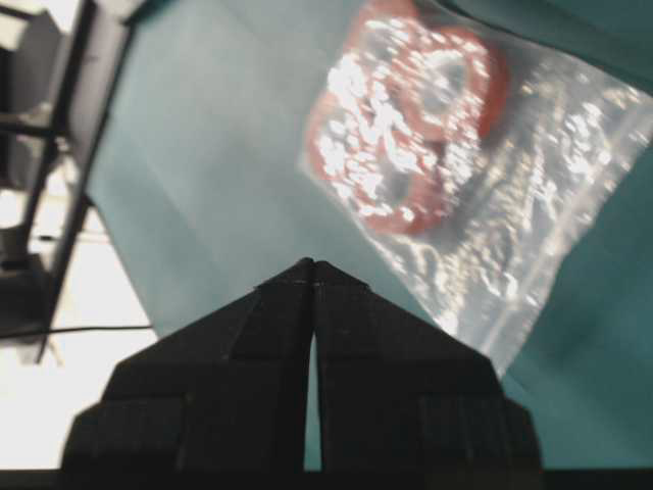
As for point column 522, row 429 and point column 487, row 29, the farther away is point column 487, row 29.
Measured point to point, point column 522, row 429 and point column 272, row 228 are 40.4 cm apart.
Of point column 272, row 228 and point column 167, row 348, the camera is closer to point column 167, row 348.
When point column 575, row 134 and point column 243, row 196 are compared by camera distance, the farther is point column 243, row 196.
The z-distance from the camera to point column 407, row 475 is 7.7 cm.
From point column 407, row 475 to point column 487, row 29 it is 30.7 cm.
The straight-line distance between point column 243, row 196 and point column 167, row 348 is 41.8 cm.
